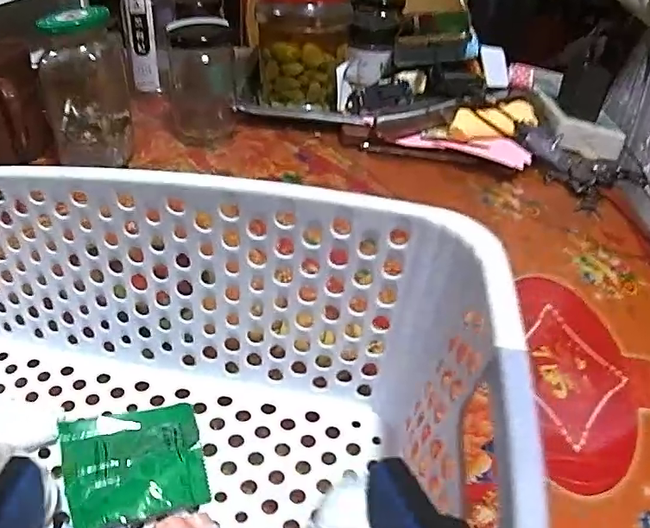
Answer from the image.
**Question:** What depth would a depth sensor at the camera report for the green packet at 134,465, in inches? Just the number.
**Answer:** 8.3

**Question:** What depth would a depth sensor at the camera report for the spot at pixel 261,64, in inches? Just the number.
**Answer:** 20.0

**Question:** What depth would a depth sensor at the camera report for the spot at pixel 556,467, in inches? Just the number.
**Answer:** 10.3

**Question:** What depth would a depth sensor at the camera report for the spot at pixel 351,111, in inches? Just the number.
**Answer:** 19.9

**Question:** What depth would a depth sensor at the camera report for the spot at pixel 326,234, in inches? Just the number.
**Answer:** 8.5

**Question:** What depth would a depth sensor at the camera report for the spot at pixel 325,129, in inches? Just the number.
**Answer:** 20.5

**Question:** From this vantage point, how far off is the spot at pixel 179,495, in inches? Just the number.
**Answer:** 8.1

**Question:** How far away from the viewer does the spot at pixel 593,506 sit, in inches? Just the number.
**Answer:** 9.6

